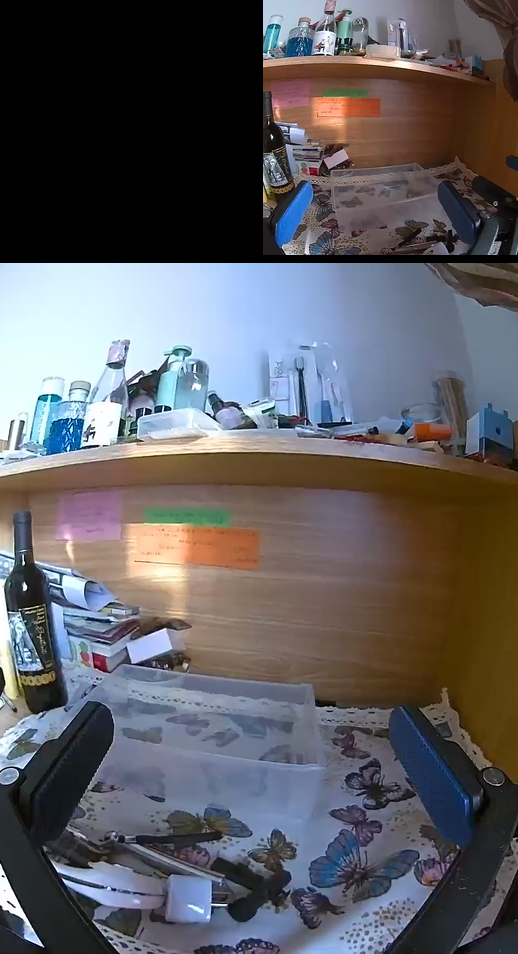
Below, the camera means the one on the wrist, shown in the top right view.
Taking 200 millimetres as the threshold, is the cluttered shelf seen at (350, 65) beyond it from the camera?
Yep.
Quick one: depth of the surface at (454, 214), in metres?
0.075 metres.
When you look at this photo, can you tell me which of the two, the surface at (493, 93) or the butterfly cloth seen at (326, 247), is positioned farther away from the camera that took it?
The surface at (493, 93).
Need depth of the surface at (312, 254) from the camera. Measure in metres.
0.168 metres.
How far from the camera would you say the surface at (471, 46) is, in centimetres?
50.0 centimetres.
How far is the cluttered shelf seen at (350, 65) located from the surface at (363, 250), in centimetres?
35.4 centimetres.
